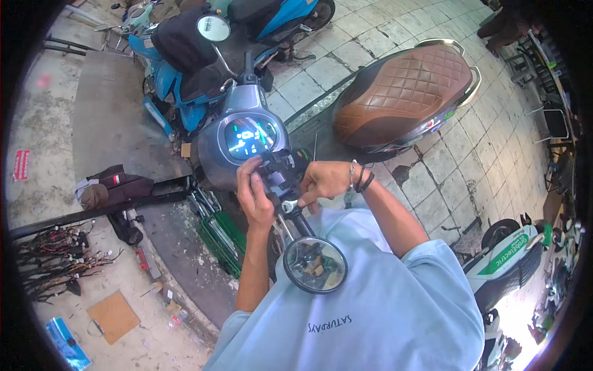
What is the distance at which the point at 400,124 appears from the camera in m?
0.914

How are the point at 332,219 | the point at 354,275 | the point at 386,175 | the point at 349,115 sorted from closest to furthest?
the point at 354,275, the point at 332,219, the point at 349,115, the point at 386,175

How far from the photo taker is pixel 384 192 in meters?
0.346

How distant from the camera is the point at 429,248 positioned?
0.306 meters

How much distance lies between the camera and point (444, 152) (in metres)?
1.251

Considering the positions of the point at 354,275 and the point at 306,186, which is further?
the point at 306,186

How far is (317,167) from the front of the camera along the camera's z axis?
380 mm

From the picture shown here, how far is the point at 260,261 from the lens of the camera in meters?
0.406

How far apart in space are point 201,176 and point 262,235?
1.616 metres

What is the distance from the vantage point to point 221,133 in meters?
0.423

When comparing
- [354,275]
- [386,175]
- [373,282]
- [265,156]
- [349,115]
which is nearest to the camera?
[373,282]

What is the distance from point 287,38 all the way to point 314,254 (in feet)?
5.055

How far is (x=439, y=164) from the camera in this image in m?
1.265

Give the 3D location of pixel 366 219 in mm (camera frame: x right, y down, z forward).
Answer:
(213, 110, 555)

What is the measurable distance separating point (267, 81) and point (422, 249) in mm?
1515

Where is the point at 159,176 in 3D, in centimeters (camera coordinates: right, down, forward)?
(-127.0, -6.2, 140.3)

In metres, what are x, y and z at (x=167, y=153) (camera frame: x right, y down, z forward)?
(-1.347, -0.313, 1.618)

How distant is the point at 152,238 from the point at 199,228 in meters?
0.555

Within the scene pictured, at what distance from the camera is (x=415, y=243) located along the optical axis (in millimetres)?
328

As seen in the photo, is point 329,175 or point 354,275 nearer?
point 354,275

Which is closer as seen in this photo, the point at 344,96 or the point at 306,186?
the point at 306,186

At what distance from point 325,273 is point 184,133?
204.6cm

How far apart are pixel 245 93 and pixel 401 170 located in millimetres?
1321
